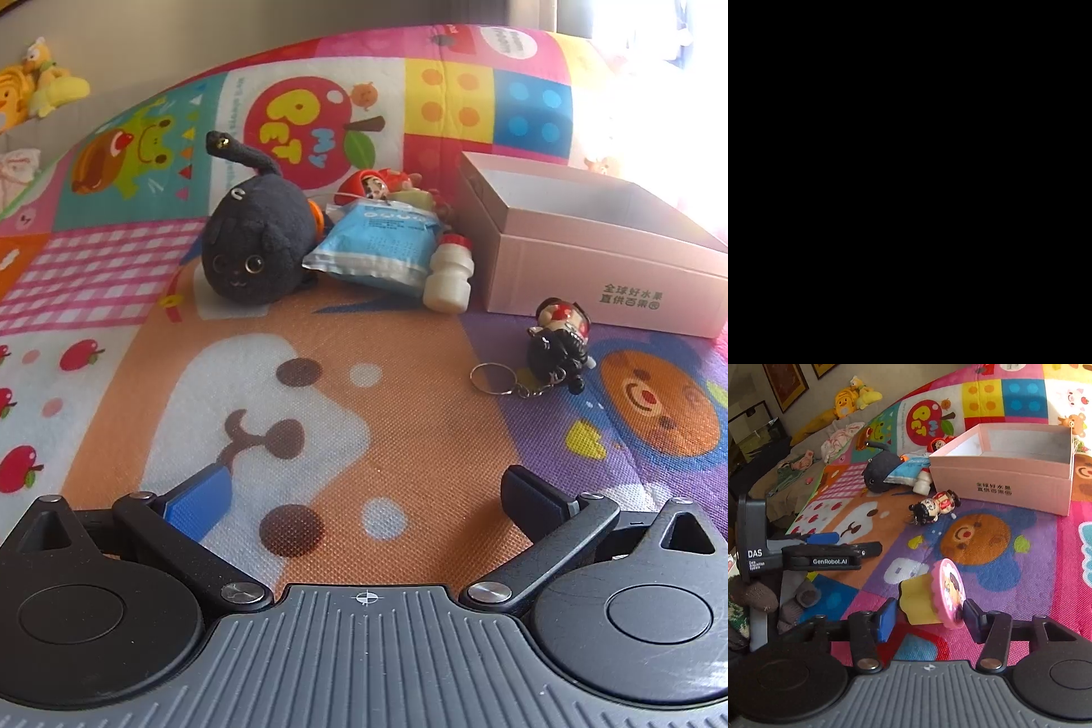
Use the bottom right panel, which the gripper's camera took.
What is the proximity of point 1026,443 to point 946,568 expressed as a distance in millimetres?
356

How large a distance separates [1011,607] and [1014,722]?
0.458ft

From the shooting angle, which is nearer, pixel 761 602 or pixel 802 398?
pixel 761 602

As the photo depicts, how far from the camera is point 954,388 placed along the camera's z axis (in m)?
0.395

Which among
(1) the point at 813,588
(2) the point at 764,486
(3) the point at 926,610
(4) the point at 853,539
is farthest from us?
(2) the point at 764,486

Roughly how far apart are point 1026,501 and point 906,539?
16.2cm

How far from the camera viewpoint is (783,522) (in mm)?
1714

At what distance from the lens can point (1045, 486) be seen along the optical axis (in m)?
0.198

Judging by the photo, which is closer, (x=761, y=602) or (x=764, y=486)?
(x=761, y=602)

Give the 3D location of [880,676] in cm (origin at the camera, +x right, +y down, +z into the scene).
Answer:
(-0.9, 3.6, 5.0)

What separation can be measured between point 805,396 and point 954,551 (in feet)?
7.629

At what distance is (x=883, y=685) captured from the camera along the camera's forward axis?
0.046 meters

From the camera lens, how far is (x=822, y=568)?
191 millimetres

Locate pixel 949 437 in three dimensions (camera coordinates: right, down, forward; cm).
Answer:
(8.4, -24.4, 41.6)

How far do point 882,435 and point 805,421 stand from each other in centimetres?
187.1

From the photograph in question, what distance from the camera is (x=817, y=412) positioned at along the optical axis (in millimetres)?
1595

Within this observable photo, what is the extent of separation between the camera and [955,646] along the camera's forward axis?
5.90 inches

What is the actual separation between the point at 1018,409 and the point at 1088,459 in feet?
0.599

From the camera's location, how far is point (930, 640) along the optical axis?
6.37 inches

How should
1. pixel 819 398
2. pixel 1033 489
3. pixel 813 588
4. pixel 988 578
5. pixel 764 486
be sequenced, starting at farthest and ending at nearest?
pixel 764 486, pixel 819 398, pixel 813 588, pixel 1033 489, pixel 988 578

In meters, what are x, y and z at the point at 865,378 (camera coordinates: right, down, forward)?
(-0.383, -1.286, 1.202)

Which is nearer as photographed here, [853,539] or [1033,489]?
[1033,489]

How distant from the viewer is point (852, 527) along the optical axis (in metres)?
0.353
